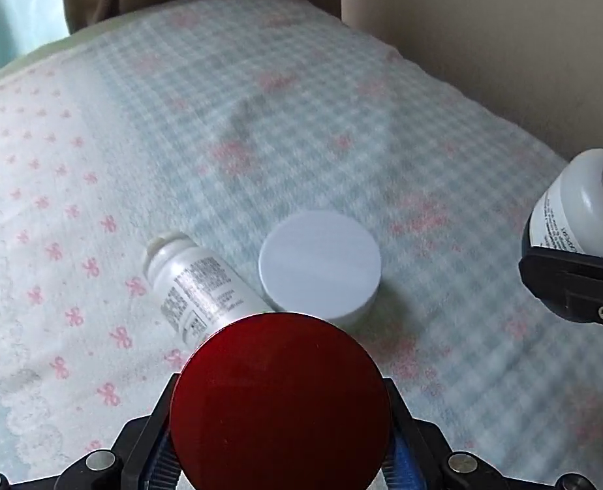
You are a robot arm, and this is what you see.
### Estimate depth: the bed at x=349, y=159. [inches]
12.4 inches

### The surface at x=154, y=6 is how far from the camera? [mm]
538 millimetres

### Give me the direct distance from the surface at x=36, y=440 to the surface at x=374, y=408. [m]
0.219 metres

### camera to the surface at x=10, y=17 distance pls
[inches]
21.4 inches

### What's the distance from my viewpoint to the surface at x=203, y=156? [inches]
12.4 inches

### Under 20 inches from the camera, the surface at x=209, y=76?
Yes

